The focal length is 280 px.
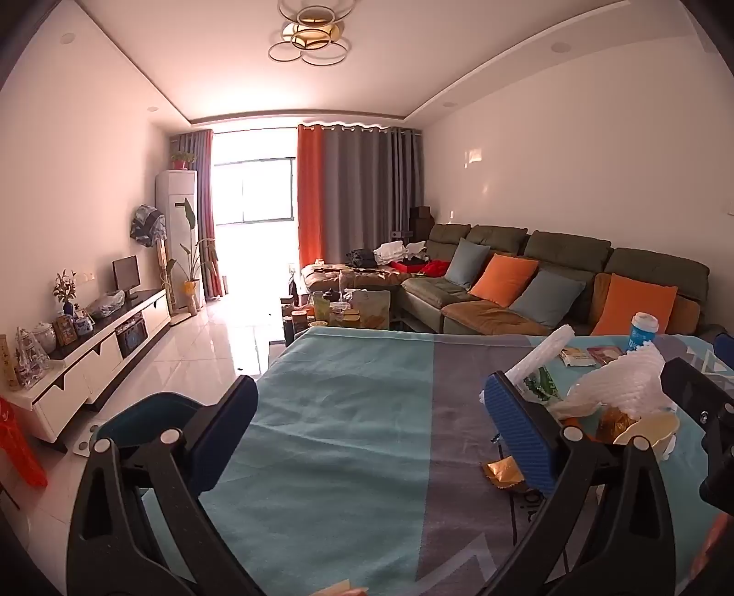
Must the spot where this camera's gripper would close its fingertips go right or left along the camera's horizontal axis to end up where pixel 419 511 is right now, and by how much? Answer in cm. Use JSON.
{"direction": "right", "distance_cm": 3.5}

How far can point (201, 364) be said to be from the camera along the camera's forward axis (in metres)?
1.724

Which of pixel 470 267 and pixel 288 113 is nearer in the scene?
pixel 470 267

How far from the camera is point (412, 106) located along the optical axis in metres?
2.750

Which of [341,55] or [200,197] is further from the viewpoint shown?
[200,197]

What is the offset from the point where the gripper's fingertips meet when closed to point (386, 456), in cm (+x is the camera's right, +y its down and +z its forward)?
(1.5, 10.5, 8.1)

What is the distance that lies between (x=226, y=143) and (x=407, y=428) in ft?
13.136

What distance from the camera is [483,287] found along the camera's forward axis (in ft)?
6.050

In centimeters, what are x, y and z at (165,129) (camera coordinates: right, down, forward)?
(-253.3, -203.4, 234.1)

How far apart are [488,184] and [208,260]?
3.279 m

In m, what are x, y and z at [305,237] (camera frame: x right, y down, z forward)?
(-0.821, -0.717, 3.470)

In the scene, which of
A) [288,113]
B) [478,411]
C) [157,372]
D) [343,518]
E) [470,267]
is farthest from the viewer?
[288,113]

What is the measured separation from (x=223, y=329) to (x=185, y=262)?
1.062 meters

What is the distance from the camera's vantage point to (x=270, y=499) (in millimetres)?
158

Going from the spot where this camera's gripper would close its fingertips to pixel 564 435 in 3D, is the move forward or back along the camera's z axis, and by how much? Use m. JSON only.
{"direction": "back", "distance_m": 0.071}

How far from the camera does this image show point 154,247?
242.3cm

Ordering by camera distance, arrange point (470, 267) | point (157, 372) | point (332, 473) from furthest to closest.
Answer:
point (470, 267) → point (157, 372) → point (332, 473)

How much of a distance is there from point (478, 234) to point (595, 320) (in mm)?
1369

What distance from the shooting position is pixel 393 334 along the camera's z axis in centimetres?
44.5

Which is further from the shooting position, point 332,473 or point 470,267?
point 470,267

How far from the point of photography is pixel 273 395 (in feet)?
0.965

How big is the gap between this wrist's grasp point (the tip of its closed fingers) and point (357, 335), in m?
0.318

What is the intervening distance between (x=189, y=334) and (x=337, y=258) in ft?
6.798

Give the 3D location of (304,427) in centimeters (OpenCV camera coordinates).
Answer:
(-6.4, 12.9, 24.7)

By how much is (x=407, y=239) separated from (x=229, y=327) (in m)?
2.330

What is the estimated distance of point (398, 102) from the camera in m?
2.664

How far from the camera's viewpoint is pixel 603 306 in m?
1.069
